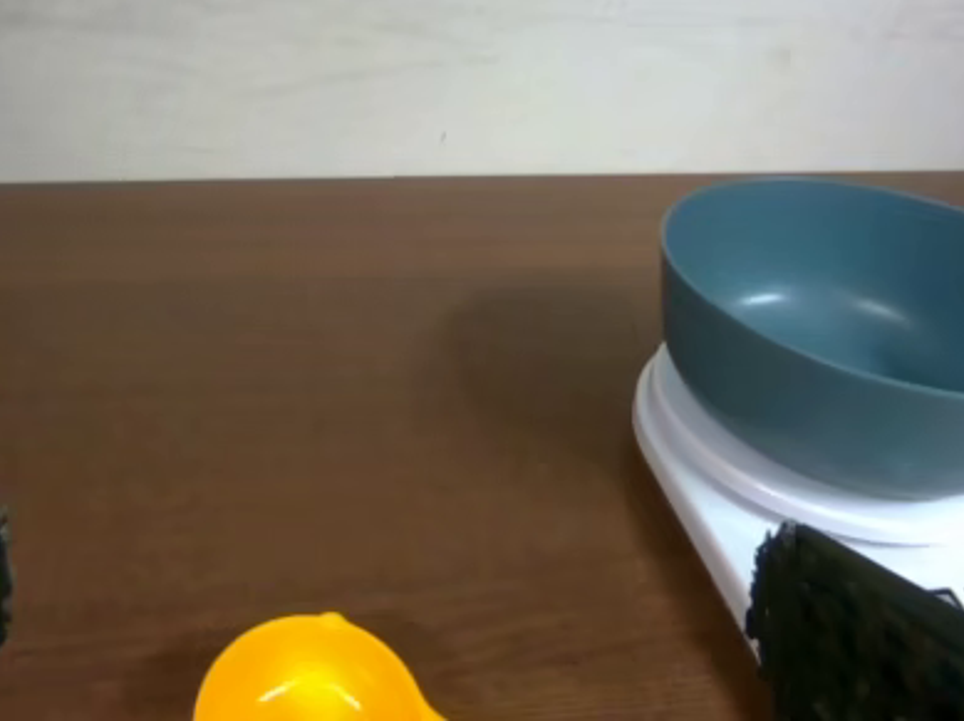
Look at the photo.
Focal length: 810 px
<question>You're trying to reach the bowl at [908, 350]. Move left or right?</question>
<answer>right</answer>
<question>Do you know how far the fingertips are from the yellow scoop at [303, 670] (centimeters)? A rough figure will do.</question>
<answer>17</answer>
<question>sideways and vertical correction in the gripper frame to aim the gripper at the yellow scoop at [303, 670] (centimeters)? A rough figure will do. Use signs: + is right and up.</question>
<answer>-3, -14</answer>
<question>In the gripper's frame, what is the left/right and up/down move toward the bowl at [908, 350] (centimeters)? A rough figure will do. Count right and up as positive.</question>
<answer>23, -12</answer>
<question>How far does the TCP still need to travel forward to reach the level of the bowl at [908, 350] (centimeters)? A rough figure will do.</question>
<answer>24</answer>
